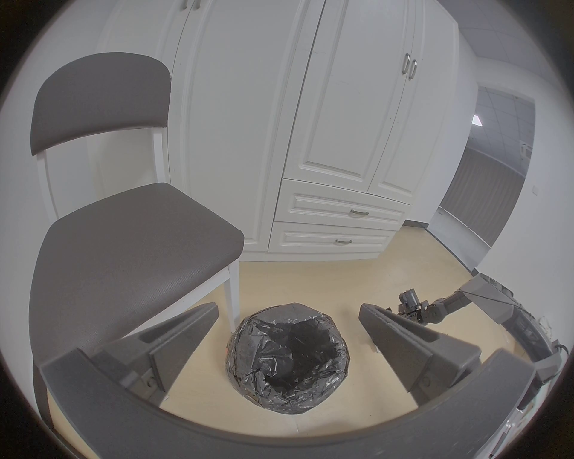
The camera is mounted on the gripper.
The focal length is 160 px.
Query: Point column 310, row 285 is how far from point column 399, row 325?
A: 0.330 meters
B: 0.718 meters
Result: B: 0.718 meters
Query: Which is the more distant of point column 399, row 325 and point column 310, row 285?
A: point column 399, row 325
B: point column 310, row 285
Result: B: point column 310, row 285
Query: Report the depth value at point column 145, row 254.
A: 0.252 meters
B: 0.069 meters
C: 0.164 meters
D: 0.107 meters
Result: C: 0.164 meters
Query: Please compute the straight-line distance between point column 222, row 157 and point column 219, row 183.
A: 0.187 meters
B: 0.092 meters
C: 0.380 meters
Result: B: 0.092 meters
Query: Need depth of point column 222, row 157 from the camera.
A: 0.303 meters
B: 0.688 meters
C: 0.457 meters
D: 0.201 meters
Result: C: 0.457 meters
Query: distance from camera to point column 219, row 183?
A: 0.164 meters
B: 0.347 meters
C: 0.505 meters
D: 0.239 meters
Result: C: 0.505 meters
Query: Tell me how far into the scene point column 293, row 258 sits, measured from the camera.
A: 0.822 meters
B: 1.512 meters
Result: A: 0.822 meters
